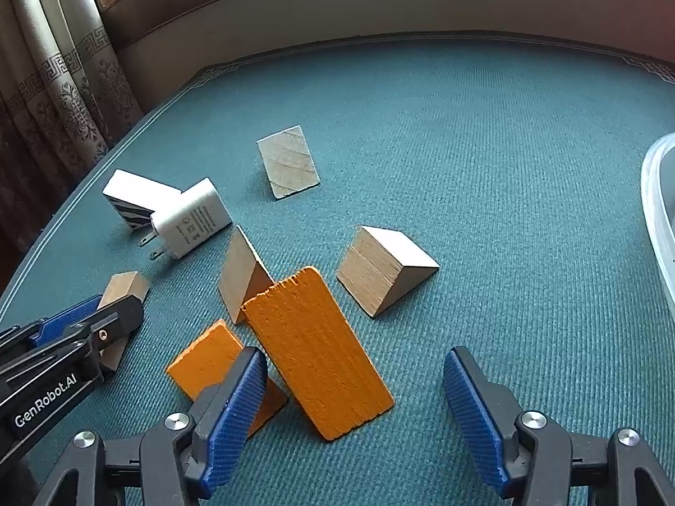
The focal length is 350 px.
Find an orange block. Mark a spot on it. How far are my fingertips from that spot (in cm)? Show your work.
Where the fingertips would meet: pixel (360, 357), depth ≈ 12.9 cm
Orange block: pixel (319, 352), depth ≈ 11.3 cm
Ahead = object depth - fingertip depth = 11.3 - 12.9 = -1.6 cm
Right of the fingertips ≈ -1.4 cm
Down from the fingertips ≈ -0.6 cm
Straight-line distance = √(ahead² + right² + down²) = √((-1.6)² + (-1.4)² + (-0.6)²) = 2.2 cm
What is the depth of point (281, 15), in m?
0.413
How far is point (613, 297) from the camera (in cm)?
12.4
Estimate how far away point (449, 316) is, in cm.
13.9
